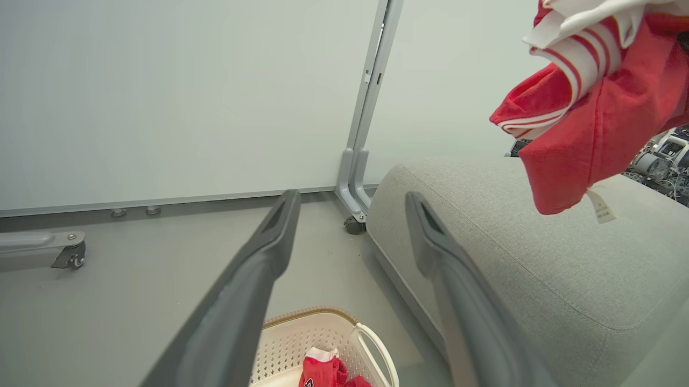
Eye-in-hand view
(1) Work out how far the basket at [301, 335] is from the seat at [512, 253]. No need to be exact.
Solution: about 0.39 m
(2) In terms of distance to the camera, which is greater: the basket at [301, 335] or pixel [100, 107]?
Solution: pixel [100, 107]
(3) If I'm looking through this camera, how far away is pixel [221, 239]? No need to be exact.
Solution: about 0.75 m
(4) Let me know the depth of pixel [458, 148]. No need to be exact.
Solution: about 1.21 m
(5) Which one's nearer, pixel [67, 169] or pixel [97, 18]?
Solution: pixel [97, 18]
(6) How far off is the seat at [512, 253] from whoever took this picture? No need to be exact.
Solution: about 0.43 m
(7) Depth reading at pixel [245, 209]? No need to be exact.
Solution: about 0.88 m
